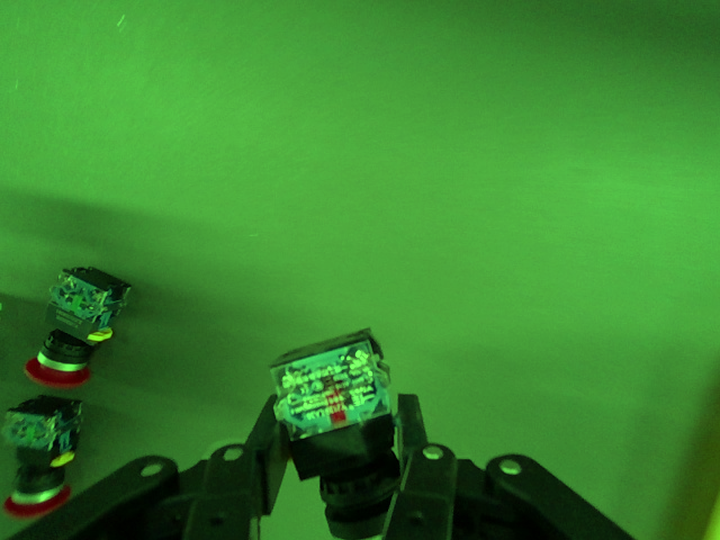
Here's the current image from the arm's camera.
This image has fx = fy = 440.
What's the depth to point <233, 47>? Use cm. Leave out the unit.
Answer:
28.8
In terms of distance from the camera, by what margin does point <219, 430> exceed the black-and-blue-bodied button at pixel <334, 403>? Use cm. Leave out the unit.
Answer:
18.3
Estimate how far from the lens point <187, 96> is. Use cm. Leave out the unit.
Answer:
29.3
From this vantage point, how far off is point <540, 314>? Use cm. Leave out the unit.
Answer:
30.1
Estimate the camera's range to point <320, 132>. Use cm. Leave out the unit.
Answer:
29.2
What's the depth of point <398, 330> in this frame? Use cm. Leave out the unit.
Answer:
30.7
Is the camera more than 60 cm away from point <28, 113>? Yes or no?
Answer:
no
